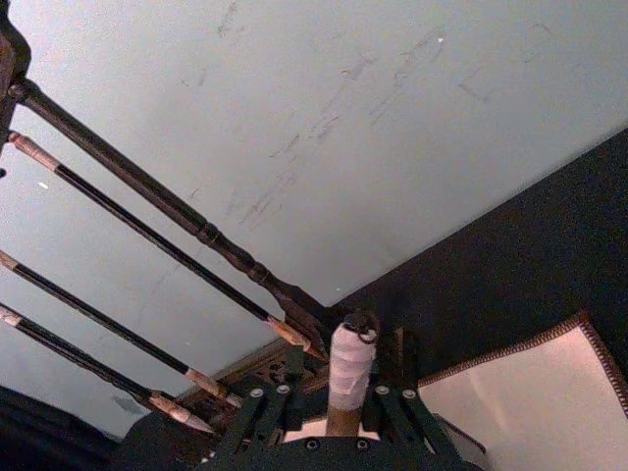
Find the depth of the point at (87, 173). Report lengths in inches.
17.1
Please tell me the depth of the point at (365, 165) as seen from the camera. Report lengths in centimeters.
37.1
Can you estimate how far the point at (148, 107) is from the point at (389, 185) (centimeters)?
24.5
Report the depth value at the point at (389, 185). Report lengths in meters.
0.381
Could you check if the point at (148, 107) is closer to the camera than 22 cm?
No.
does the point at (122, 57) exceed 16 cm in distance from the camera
Yes.
